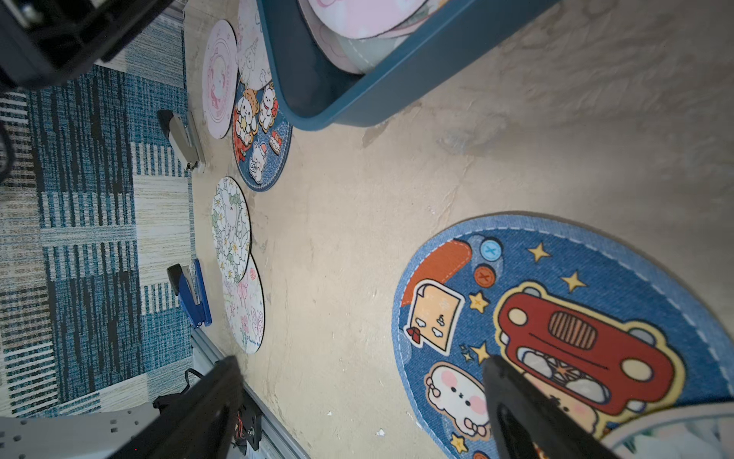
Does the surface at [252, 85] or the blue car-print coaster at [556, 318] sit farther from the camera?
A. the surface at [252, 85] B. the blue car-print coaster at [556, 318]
A. the surface at [252, 85]
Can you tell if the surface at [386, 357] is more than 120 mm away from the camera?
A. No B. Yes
B. Yes
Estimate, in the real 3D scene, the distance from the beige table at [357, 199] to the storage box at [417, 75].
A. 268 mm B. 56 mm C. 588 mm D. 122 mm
D. 122 mm
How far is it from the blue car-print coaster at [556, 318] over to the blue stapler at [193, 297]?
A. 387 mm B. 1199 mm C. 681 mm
C. 681 mm
